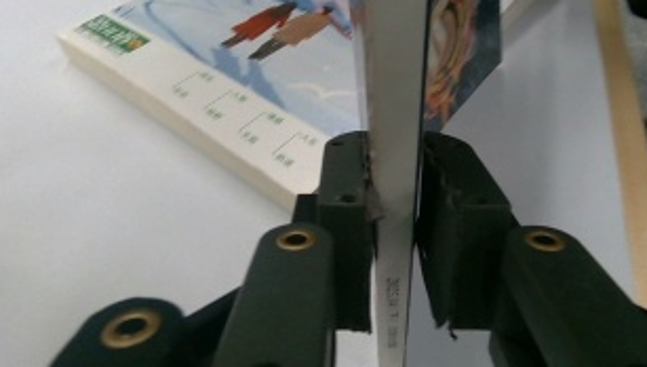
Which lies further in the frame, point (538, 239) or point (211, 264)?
point (211, 264)

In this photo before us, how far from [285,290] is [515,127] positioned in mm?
184

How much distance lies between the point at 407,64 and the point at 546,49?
0.228 metres

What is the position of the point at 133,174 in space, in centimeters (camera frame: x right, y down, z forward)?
(-8.5, -0.4, 21.4)

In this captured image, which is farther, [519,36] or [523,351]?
[519,36]

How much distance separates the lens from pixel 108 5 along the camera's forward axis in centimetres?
31.1

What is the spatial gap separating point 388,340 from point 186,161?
137mm

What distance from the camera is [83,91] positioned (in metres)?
0.254

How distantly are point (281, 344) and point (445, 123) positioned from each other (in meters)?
0.180

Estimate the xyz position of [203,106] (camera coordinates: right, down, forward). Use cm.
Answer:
(-5.4, -3.5, 21.3)

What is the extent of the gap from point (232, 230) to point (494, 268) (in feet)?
0.418

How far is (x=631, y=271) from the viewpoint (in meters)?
0.162

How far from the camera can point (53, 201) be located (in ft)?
0.678

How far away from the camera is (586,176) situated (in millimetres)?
192

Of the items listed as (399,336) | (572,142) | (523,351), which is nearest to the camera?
(523,351)

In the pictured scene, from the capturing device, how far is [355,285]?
8.1 centimetres

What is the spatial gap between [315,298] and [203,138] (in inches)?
6.22

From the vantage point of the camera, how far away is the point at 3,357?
0.165 meters

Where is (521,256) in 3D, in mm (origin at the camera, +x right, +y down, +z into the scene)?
(31, 11, 68)

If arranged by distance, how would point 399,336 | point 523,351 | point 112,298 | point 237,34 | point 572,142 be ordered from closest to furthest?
point 523,351
point 399,336
point 112,298
point 572,142
point 237,34

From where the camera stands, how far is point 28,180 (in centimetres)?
21.6

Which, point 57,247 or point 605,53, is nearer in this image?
point 57,247

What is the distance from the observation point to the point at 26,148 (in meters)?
0.230
